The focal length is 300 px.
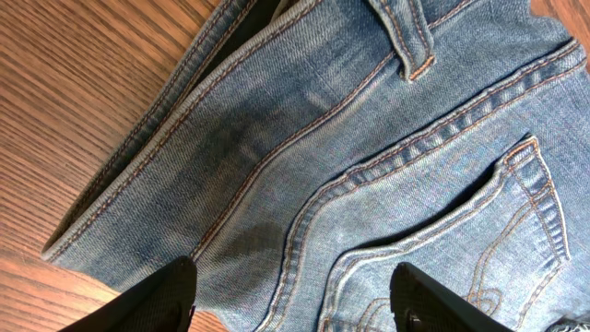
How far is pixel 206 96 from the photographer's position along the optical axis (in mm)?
98

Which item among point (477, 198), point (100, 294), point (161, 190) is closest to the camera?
point (161, 190)

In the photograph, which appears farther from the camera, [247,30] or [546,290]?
[546,290]

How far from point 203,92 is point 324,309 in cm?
11.2

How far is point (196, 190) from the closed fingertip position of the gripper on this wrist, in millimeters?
44

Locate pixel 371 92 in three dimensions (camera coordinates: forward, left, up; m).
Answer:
(0.111, -0.028, 0.028)

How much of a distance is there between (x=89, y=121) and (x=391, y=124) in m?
0.13

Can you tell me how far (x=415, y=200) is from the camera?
5.00 inches

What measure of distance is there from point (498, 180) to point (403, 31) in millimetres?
78

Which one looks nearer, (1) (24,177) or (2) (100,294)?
(1) (24,177)

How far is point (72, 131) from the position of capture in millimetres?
130

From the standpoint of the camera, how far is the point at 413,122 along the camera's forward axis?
0.12 m

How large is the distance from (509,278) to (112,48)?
232mm

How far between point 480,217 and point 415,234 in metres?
0.03

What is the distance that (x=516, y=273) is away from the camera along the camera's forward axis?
170mm

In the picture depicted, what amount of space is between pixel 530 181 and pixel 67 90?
0.671 ft

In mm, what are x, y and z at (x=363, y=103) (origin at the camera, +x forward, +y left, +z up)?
(112, -26, 24)

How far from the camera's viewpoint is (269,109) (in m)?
0.11

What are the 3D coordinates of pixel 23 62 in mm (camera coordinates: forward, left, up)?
(118, 108, 42)

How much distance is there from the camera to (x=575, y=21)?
13.9cm

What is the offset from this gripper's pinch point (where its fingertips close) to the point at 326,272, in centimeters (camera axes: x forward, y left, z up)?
(4.5, -1.6, -1.6)

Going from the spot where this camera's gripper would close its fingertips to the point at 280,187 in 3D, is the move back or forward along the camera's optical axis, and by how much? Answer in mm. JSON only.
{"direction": "forward", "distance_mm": 25}

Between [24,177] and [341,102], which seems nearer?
[341,102]

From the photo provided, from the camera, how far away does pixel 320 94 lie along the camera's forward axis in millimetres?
108

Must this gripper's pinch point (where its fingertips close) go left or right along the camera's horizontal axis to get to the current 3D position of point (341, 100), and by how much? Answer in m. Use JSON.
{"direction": "right", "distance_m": 0.018}

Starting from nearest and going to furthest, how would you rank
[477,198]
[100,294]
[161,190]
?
[161,190] → [477,198] → [100,294]

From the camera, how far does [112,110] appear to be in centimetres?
12.9
